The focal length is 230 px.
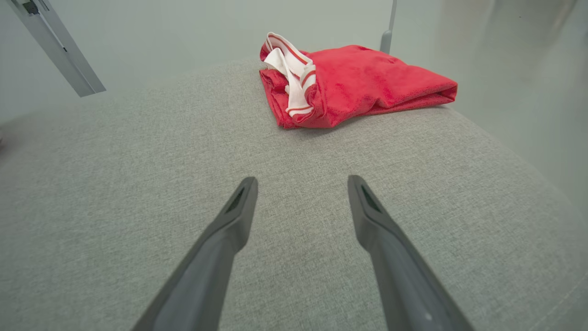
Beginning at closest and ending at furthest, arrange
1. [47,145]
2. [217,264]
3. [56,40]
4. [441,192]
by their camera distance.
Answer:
[217,264] < [441,192] < [47,145] < [56,40]

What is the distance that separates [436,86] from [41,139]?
0.455 metres

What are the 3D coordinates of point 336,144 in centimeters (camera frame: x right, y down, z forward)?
(4.2, -2.0, 21.4)

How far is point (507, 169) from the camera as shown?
19.4cm

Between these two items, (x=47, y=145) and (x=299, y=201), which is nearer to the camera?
(x=299, y=201)

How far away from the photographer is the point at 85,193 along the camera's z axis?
0.188 m

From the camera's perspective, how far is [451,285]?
0.445ft

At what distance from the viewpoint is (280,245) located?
153 millimetres

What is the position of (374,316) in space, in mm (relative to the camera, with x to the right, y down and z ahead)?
(47, 87, 127)

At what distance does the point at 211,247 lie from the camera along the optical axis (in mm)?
70

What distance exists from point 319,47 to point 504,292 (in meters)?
0.823

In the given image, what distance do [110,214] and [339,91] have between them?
23.2 cm

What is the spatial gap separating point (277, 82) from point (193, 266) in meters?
0.234

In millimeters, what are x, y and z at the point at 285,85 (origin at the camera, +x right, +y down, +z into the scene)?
(-8, -93, 264)

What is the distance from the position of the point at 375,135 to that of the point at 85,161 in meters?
0.286

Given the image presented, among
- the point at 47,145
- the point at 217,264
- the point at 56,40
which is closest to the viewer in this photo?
the point at 217,264

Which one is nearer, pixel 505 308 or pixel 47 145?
pixel 505 308

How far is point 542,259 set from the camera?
0.476 ft

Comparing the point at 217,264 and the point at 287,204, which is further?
the point at 287,204

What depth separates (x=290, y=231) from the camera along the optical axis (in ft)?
0.522

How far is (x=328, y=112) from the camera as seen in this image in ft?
0.701

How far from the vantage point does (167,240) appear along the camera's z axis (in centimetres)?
15.8

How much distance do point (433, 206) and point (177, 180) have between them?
20.7 centimetres
